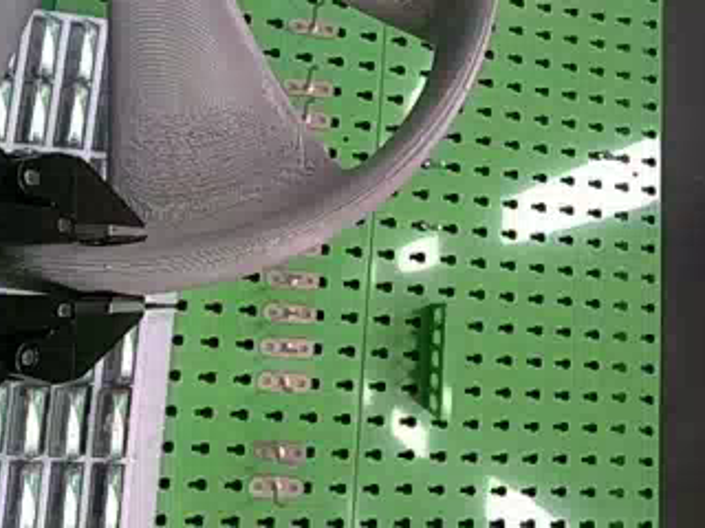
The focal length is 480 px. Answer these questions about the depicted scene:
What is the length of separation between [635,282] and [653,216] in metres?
0.119

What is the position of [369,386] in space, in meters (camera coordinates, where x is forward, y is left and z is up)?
(0.711, -0.024, -0.182)

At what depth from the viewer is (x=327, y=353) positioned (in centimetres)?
70.4

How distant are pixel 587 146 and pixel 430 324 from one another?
412 mm

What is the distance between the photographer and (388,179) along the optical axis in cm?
15.7

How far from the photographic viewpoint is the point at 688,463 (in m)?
0.867

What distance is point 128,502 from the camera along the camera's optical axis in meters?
0.509

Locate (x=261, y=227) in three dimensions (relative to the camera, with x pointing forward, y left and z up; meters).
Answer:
(0.142, 0.028, 0.011)

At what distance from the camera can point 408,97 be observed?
2.503ft

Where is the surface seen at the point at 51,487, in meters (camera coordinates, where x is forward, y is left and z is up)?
(0.488, 0.320, -0.238)

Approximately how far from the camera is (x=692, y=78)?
934 millimetres

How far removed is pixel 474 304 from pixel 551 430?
0.232 metres

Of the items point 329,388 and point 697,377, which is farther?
point 697,377

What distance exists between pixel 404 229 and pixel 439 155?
0.136m

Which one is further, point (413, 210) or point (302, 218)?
point (413, 210)

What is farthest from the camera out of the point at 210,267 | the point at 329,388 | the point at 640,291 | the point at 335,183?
the point at 640,291

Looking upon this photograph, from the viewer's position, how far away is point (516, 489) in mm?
732

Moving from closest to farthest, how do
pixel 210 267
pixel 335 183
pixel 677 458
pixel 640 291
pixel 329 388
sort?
pixel 210 267, pixel 335 183, pixel 329 388, pixel 640 291, pixel 677 458

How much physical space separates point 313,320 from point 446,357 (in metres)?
0.197

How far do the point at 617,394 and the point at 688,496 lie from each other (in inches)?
11.03

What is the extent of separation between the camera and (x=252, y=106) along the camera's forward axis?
0.158 metres

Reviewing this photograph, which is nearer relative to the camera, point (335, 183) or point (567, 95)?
point (335, 183)

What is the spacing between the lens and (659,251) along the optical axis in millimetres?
812
